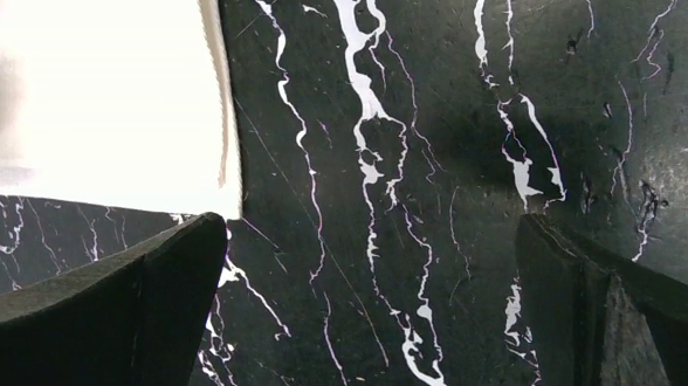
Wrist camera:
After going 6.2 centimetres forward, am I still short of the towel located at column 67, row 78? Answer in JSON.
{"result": true}

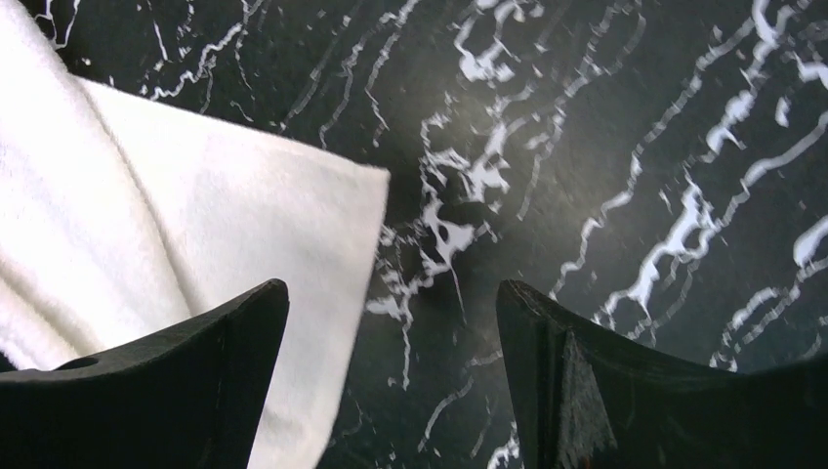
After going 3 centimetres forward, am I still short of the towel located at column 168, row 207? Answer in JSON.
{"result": true}

